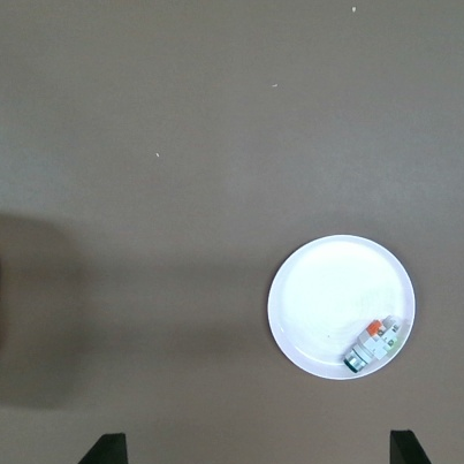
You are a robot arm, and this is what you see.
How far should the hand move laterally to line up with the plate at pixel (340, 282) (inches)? I'd say 3.2 inches right.
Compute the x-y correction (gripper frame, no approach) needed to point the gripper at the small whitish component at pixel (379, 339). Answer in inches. It's 5.0 inches right and 2.3 inches down in the gripper's frame.
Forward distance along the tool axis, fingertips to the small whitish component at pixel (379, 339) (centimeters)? The small whitish component at pixel (379, 339): 37.7 centimeters.
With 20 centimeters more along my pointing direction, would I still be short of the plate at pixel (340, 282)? Yep
